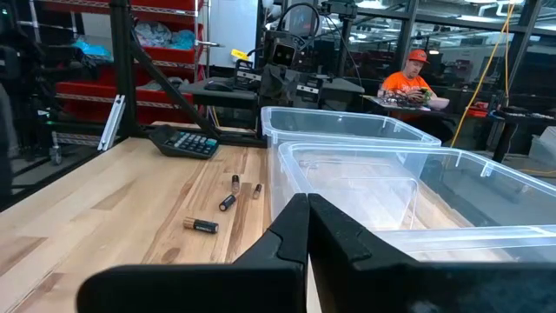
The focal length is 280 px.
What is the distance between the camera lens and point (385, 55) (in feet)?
11.58

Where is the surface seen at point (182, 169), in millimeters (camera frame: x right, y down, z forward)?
(-207, 26, 581)

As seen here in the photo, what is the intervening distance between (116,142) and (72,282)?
0.48 meters

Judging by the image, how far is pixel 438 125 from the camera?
3015 millimetres

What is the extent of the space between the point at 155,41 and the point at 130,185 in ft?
6.86

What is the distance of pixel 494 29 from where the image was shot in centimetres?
336.4

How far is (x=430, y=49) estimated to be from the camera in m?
3.46

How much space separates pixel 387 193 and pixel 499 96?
336.8 centimetres

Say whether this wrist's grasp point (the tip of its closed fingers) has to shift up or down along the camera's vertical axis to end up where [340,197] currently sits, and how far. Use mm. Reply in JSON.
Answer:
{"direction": "down", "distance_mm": 33}

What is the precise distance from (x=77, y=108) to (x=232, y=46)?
1421 millimetres

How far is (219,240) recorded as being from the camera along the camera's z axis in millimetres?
379

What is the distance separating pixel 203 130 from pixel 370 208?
1.668 feet

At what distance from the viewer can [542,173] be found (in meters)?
3.65

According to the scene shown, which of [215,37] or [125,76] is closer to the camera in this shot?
[125,76]

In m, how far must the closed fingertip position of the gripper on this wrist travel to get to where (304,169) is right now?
0.22

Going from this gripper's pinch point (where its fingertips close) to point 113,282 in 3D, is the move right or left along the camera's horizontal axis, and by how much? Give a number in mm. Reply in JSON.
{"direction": "left", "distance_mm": 31}

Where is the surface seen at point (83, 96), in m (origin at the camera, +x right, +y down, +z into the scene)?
(-1.478, -0.449, 2.083)

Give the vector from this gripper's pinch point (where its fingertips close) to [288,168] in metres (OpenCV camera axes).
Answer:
(-0.005, -0.009, 0.147)

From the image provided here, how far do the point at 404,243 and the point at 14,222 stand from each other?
47.5 centimetres

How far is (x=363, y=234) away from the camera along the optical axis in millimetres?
72

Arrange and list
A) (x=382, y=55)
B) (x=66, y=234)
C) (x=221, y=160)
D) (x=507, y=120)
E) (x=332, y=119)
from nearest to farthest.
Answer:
(x=66, y=234) → (x=332, y=119) → (x=221, y=160) → (x=507, y=120) → (x=382, y=55)

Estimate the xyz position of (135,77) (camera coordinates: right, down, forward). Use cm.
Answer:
(-37.1, -20.1, 71.0)

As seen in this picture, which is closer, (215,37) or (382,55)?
(215,37)

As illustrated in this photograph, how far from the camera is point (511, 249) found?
0.605ft

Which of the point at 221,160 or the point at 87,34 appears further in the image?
the point at 87,34

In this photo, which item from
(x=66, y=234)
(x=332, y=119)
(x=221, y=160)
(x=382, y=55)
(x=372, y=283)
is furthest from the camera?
(x=382, y=55)

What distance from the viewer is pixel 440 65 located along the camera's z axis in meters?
3.47
